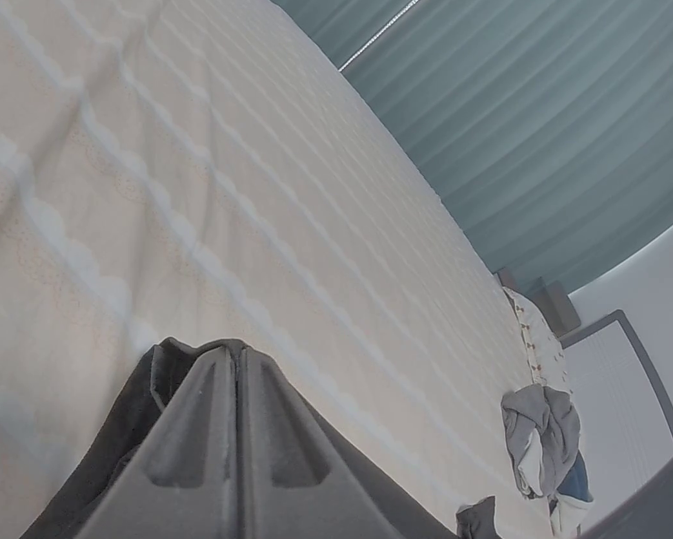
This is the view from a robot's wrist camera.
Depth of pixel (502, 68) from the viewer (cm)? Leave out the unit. 128.3
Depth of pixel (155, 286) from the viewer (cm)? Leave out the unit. 18.1
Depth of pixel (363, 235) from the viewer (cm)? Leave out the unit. 47.9
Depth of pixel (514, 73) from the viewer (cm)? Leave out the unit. 128.8
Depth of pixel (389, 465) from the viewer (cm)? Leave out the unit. 30.5
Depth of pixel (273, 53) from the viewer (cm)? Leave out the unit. 58.0
